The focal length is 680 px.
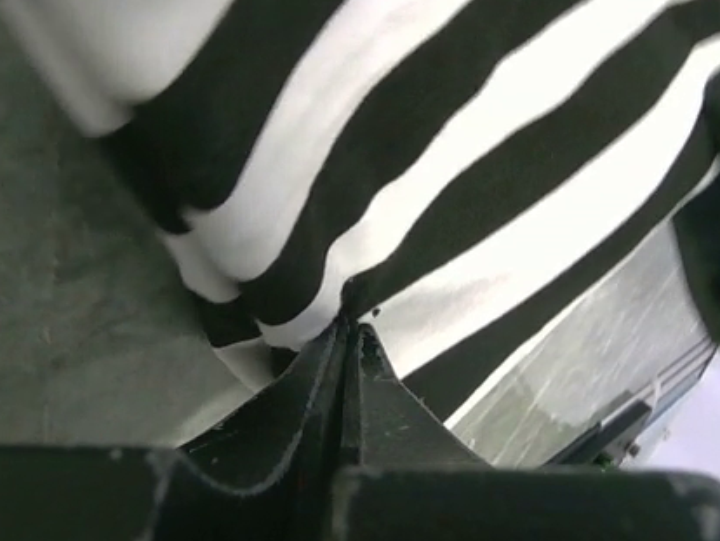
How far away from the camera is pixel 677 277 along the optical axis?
0.387 m

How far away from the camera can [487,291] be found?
17.5cm

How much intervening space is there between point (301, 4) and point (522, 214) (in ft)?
0.291

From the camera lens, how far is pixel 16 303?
10.1 cm

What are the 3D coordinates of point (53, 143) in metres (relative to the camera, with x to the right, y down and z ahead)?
(-0.041, -0.017, 0.091)

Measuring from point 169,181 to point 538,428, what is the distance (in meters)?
0.288

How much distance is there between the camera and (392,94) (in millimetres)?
122

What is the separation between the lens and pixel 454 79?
131 mm

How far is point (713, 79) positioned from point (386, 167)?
0.351 feet

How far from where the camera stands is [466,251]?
162 millimetres

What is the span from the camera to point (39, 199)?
94mm

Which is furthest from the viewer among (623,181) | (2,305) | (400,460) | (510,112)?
(623,181)

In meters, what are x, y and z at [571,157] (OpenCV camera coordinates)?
(0.053, -0.028, 0.167)

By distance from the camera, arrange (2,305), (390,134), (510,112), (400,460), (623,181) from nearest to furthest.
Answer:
(400,460) → (2,305) → (390,134) → (510,112) → (623,181)

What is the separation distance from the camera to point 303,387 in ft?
0.338

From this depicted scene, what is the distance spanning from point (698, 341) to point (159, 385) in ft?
1.787

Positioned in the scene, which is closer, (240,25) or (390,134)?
(240,25)

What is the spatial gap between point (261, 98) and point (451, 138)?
0.164 ft

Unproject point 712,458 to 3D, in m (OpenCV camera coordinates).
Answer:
(0.353, 0.188, 0.674)

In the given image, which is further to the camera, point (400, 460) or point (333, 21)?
point (333, 21)

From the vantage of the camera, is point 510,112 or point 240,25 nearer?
point 240,25

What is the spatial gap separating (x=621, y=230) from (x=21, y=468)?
0.613 ft

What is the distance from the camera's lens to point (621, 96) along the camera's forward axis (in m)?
0.164
